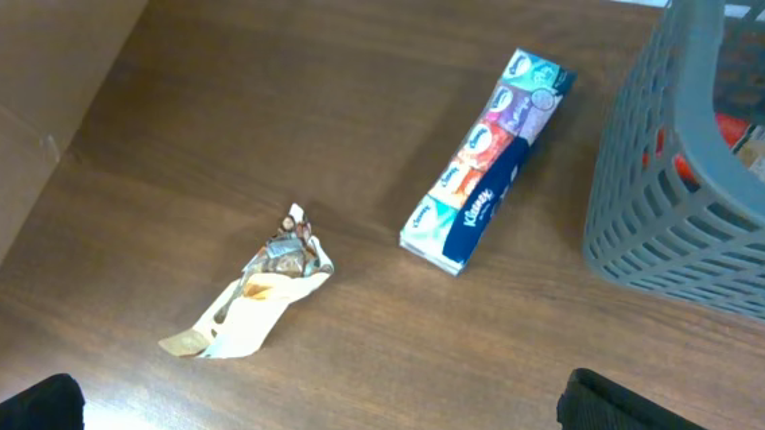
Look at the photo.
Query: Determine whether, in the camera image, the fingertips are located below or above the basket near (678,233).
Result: In the camera image, the fingertips are below the basket near (678,233).
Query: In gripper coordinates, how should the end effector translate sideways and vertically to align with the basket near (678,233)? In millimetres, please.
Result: It's 220 mm to the right and 46 mm down.
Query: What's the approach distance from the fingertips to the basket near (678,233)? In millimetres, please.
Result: Something like 187 mm.
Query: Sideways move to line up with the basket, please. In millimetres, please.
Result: I'd say 220 mm to the right.
